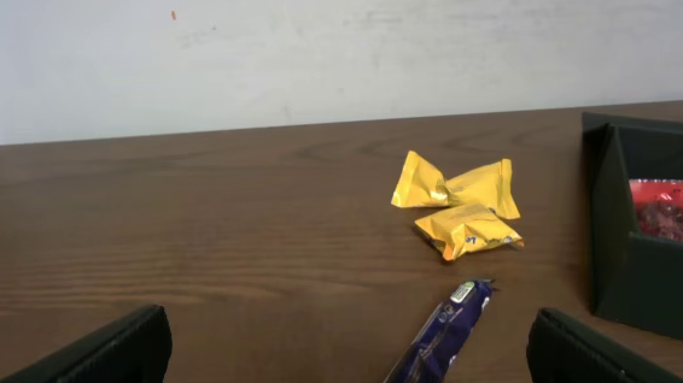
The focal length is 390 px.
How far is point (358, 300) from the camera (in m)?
0.31
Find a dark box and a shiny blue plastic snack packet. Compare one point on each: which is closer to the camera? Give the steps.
Dark box: pixel (660, 278), depth ≈ 24.0 cm
Shiny blue plastic snack packet: pixel (413, 381), depth ≈ 21.5 cm
Compare the depths: 21.5 < 24.0
Answer: shiny blue plastic snack packet
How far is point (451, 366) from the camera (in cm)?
25.6
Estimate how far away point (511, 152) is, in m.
0.50
